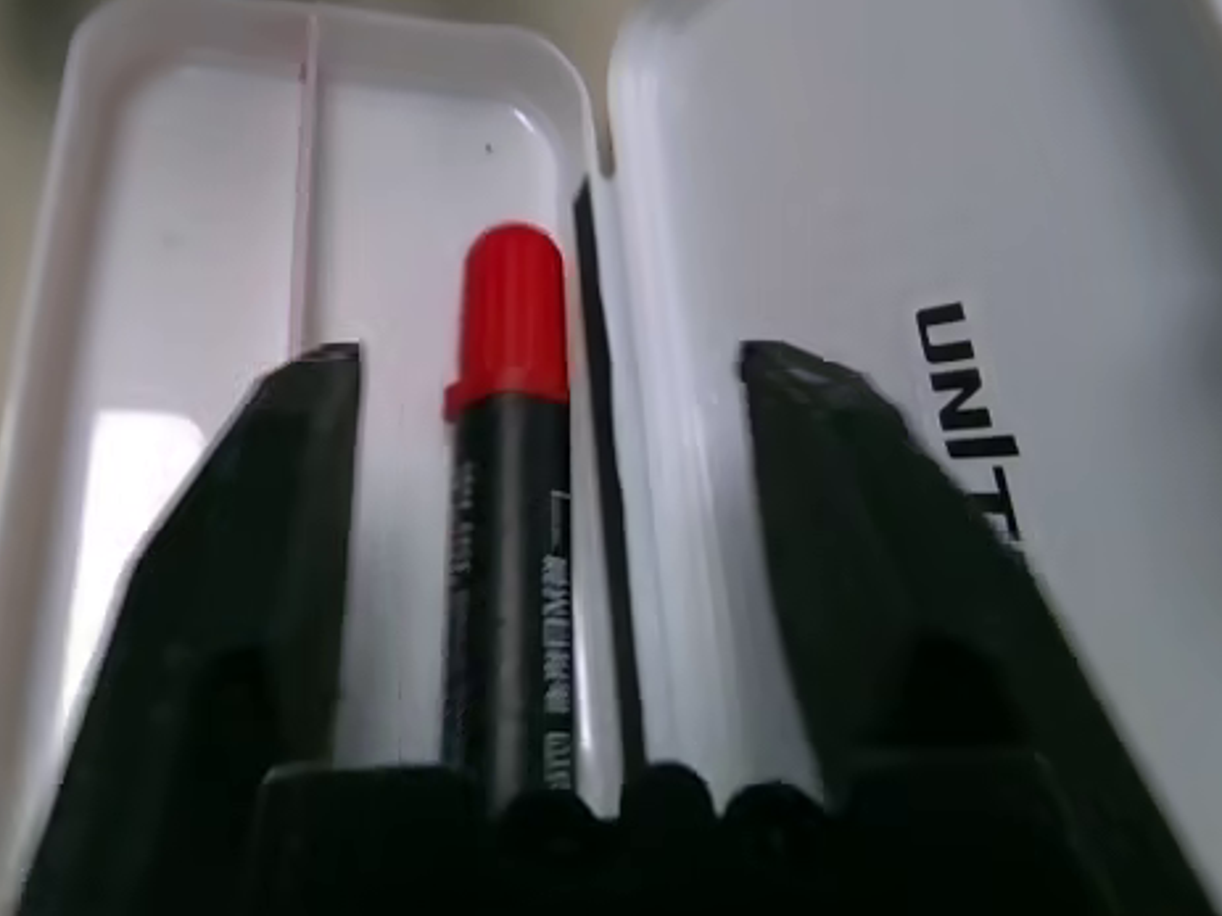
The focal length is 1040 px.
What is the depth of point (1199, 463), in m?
0.091
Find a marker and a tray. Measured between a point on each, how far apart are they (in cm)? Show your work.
Marker: pixel (508, 481), depth ≈ 13.7 cm
Tray: pixel (183, 244), depth ≈ 15.8 cm
Offset in the image plane ≈ 5.9 cm
Depth offset = 15.8 - 13.7 = 2.1 cm
Straight-line distance = sqrt(offset in the image plane^2 + depth offset^2) = sqrt(5.9^2 + 2.1^2) = 6.3 cm
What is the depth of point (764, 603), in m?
0.131
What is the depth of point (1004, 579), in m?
0.080
